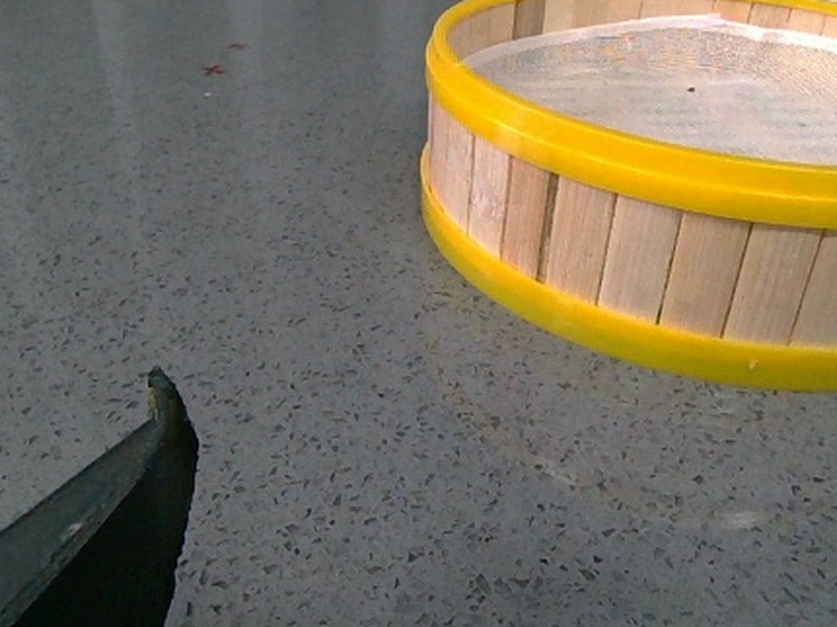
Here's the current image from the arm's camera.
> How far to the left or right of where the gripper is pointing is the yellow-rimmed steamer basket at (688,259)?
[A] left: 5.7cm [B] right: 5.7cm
B
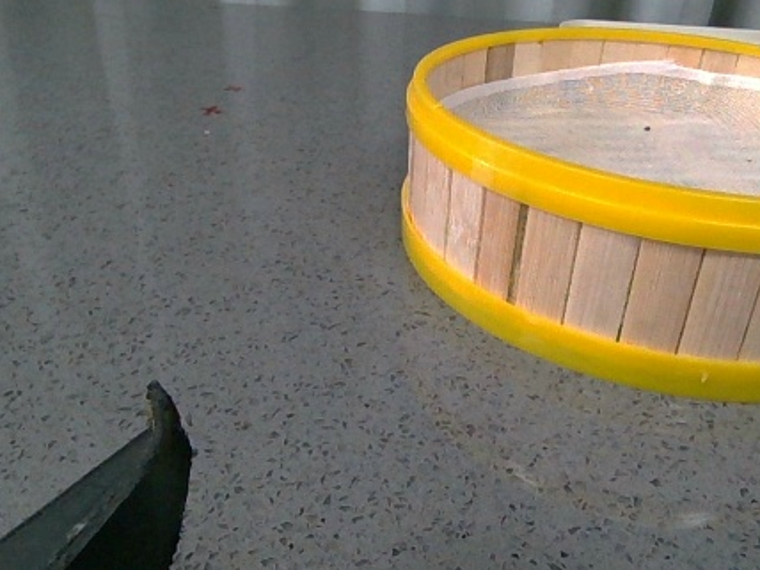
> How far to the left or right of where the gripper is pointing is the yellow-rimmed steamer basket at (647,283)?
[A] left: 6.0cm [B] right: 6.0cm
B
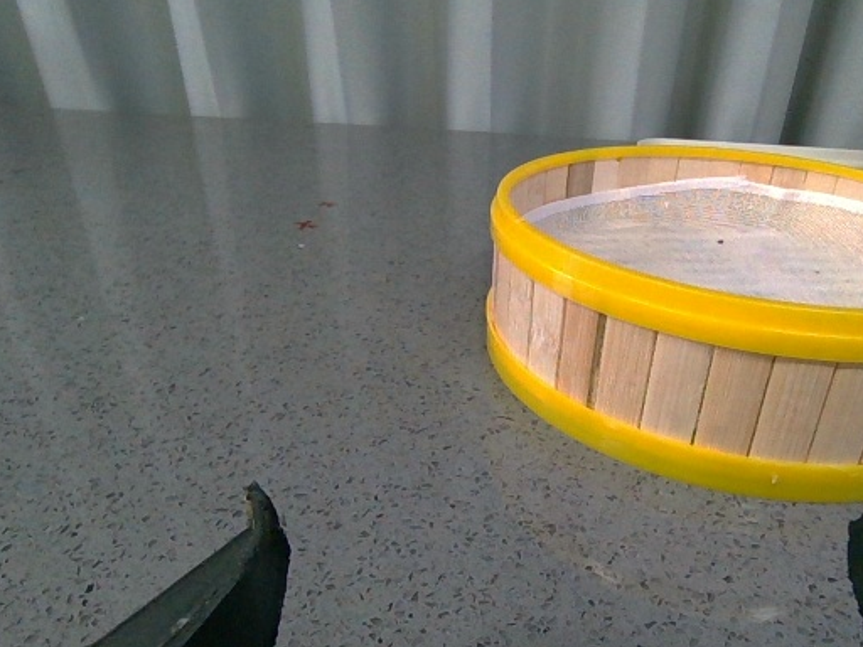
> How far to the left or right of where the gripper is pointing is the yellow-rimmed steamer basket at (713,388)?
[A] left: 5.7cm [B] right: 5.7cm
B
